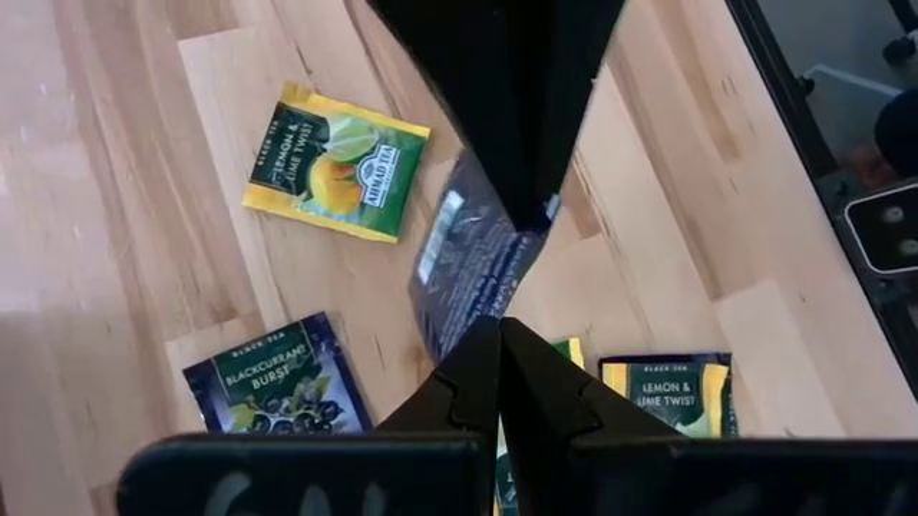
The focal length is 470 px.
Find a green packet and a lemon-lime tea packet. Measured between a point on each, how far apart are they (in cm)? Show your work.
Green packet: pixel (276, 387), depth ≈ 20.9 cm
Lemon-lime tea packet: pixel (339, 155), depth ≈ 23.2 cm
Difference in the image plane ≈ 11.3 cm
Depth difference = 23.2 - 20.9 = 2.3 cm
Distance = √(difference in the image plane² + depth difference²) = √(11.3² + 2.3²) = 11.5 cm
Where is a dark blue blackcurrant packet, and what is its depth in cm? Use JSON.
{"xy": [476, 257], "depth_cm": 12.0}
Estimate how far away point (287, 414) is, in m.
0.207
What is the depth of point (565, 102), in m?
0.088
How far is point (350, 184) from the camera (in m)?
0.230
